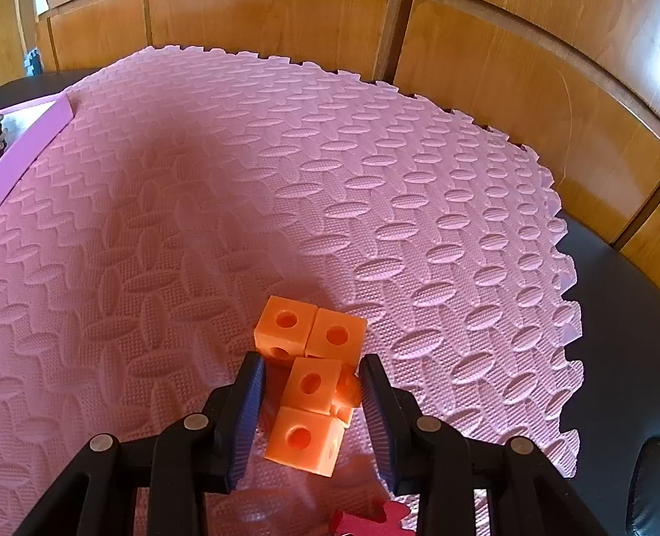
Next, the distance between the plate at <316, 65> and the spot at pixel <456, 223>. can't see any plate
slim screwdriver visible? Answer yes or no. no
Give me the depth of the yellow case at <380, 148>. yellow case not visible
